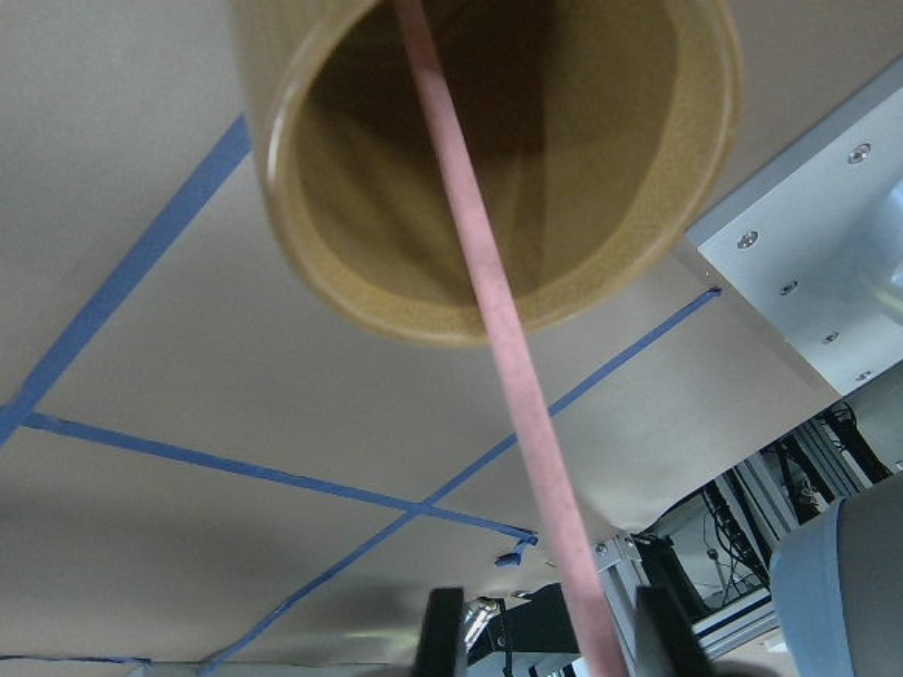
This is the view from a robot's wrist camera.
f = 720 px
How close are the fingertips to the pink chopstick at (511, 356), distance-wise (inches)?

2.6 in.

